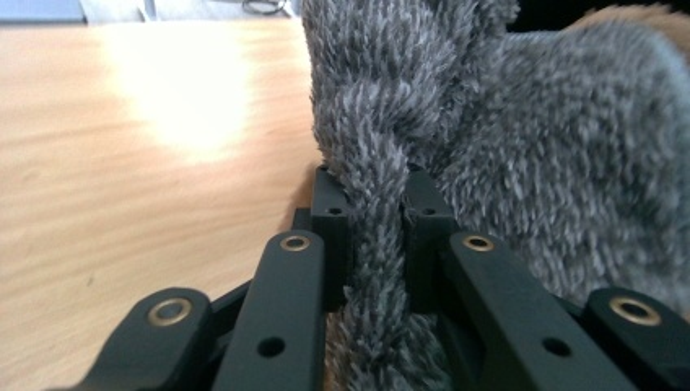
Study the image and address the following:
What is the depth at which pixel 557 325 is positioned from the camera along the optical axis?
53 millimetres

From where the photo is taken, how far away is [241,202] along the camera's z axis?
23.9cm

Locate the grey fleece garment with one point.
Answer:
(383,163)

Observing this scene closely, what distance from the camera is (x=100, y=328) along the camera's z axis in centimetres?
16.8

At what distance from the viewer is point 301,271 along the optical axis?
6.7 cm

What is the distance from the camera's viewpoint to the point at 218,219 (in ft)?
0.74

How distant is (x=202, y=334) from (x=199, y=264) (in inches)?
6.20

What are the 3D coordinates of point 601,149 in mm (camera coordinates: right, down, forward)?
(74, -13, 101)

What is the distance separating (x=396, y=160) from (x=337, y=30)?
0.04 metres

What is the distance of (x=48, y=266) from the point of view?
18.3 cm

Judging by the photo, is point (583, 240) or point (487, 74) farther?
point (487, 74)

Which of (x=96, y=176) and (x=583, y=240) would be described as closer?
(x=583, y=240)

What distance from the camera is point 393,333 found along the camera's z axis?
0.08 meters

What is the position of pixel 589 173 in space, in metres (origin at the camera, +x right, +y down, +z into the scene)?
(0.072, -0.006, 0.102)

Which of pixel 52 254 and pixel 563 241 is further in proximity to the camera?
pixel 52 254

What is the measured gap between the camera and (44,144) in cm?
23.7

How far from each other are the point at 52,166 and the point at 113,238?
0.245ft

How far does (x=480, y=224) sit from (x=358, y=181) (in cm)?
4.7
